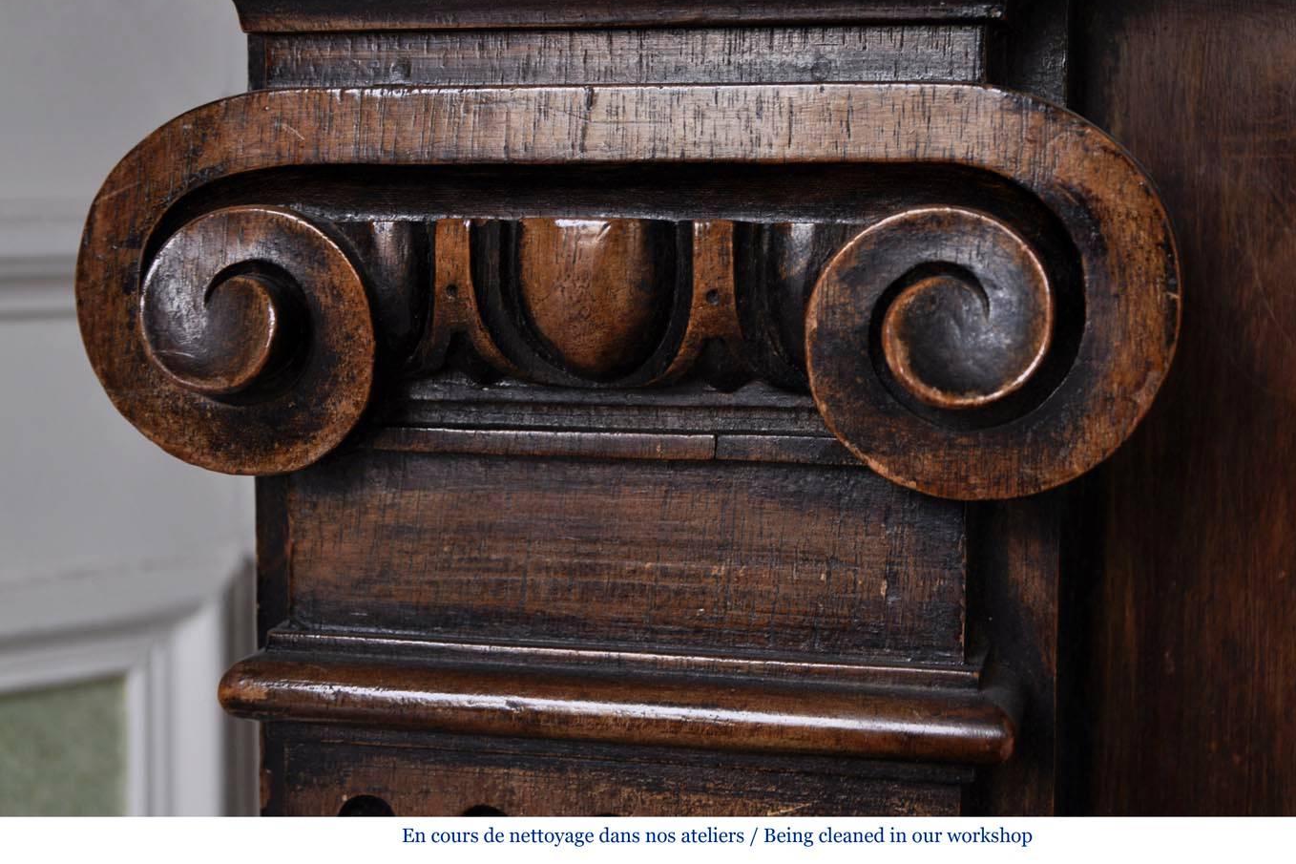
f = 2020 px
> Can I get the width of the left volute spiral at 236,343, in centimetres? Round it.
6 cm
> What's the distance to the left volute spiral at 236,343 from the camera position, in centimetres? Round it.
41 cm
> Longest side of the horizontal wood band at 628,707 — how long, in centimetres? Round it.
16 cm
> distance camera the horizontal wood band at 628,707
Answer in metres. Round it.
0.41 m
